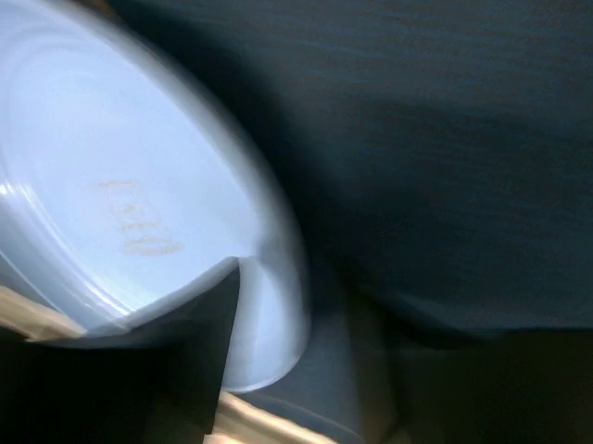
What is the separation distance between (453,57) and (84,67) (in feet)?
0.400

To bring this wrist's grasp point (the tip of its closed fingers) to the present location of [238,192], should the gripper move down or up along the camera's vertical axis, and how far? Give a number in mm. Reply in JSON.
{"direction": "up", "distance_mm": 29}

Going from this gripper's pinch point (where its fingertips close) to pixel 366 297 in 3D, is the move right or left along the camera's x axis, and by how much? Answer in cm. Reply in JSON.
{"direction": "right", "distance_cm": 2.3}

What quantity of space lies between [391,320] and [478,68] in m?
0.065

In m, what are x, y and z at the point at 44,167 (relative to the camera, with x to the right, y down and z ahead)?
(-0.129, -0.025, 0.177)

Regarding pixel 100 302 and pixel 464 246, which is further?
pixel 100 302

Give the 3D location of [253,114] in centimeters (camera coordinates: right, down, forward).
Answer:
(-1.7, -3.5, 12.0)

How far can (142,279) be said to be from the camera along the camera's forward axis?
0.203m

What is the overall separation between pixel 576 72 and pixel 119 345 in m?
0.111

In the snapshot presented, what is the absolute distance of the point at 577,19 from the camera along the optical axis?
0.078 m

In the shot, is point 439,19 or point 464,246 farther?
point 464,246

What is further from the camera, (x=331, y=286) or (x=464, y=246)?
(x=331, y=286)

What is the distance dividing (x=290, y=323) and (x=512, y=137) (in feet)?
0.384

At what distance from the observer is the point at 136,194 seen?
163mm

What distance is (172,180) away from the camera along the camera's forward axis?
0.483 ft

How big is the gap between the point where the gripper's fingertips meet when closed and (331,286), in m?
0.020

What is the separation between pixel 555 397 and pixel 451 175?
85 millimetres

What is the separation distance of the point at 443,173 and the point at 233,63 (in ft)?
0.238

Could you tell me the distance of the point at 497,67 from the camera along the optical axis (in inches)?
3.45

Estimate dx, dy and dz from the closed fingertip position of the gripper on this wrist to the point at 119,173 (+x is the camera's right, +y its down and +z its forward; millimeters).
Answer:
(-76, -39, 10)

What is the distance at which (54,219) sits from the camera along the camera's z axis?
0.199 m

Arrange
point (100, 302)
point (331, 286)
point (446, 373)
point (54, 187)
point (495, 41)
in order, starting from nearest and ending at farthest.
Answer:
point (446, 373)
point (495, 41)
point (331, 286)
point (54, 187)
point (100, 302)

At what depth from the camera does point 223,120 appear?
122 millimetres

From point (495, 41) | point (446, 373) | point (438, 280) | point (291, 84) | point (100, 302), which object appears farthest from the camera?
point (100, 302)

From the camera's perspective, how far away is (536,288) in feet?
0.388

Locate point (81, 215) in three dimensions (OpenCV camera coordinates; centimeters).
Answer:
(-11.8, -0.2, 19.0)

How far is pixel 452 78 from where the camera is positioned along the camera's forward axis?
93 mm
